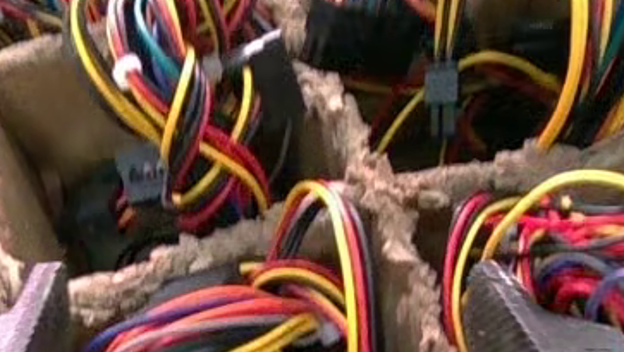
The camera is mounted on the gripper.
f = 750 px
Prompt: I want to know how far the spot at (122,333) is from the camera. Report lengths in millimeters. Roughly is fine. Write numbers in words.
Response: one hundred fifty-one millimetres

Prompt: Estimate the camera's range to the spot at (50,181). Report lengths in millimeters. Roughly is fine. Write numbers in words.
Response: two hundred forty-eight millimetres

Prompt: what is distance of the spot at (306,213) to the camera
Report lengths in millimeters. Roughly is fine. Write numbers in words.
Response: one hundred eighty-one millimetres

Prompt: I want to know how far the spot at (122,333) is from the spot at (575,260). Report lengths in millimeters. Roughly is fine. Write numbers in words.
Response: ninety-one millimetres

